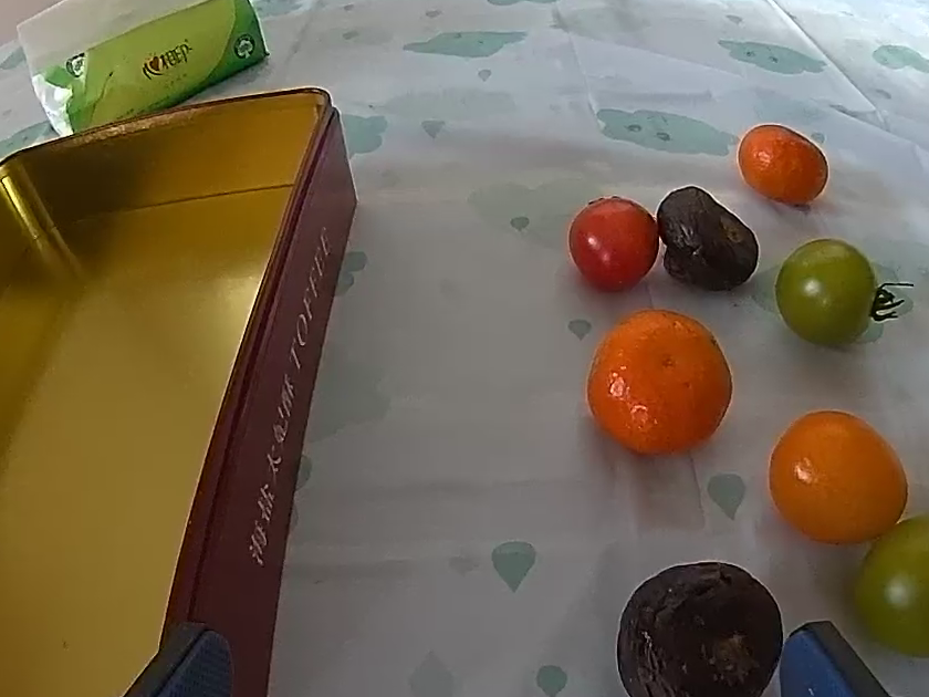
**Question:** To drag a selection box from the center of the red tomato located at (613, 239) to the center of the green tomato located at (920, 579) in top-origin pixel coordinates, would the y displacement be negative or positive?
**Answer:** positive

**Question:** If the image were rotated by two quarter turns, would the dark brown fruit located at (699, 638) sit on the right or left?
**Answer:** left

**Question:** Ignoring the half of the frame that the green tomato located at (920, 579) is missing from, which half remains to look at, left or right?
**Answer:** right

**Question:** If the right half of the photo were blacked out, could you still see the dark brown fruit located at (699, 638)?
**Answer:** no

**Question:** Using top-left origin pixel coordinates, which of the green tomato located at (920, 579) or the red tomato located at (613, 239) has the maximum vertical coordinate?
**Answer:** the green tomato

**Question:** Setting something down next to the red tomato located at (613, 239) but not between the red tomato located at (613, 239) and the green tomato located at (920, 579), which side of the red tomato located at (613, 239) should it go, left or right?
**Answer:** left

